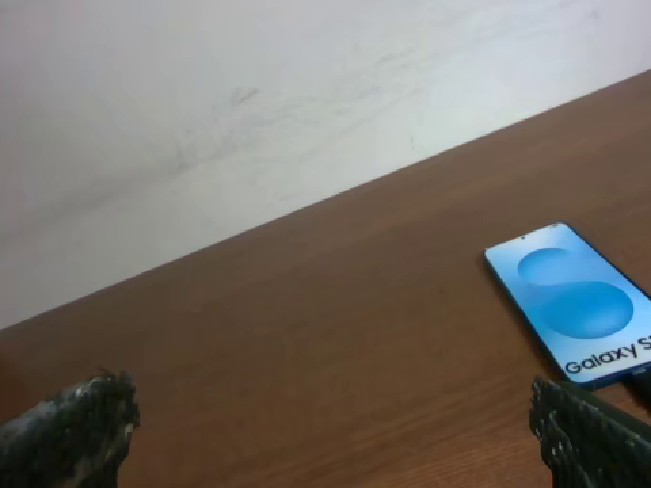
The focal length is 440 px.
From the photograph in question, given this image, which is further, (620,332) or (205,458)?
(205,458)

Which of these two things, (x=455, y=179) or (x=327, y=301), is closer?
(x=327, y=301)

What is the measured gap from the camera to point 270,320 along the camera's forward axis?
0.440m

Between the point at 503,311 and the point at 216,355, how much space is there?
10.50 inches

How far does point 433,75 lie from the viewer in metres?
0.567

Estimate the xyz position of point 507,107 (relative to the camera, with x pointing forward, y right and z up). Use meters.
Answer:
(0.594, 0.251, 0.187)

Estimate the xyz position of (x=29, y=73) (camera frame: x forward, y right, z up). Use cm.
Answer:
(54.3, -35.9, 20.6)

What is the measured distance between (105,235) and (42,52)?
243 mm

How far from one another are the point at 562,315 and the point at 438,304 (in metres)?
0.098

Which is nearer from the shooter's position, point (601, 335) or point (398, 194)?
point (601, 335)

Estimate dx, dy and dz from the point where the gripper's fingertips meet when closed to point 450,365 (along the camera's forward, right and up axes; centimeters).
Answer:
(21.3, 8.6, -5.2)

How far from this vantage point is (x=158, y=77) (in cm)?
55.2

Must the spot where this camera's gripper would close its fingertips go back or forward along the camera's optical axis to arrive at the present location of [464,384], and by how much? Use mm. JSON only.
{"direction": "forward", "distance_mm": 196}

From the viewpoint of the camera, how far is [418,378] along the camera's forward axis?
0.309 m

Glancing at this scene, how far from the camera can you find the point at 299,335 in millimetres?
404

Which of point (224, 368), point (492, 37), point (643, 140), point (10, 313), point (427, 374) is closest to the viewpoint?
point (427, 374)

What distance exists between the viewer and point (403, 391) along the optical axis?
12.04 inches

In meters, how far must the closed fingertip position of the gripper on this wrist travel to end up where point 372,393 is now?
0.235

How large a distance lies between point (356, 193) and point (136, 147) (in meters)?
0.298

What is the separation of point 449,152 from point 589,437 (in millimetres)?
566

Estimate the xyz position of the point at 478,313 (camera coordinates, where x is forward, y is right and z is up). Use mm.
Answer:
(338, 119, -54)

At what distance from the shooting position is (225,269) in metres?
0.576

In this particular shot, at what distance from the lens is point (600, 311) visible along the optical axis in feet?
0.934

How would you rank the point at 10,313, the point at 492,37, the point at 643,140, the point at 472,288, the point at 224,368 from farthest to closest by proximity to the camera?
the point at 10,313, the point at 492,37, the point at 643,140, the point at 224,368, the point at 472,288

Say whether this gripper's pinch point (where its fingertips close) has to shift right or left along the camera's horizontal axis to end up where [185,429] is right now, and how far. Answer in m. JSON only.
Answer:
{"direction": "left", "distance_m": 0.117}

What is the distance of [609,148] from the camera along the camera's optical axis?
45.7 cm

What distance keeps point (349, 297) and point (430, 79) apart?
1.068 ft
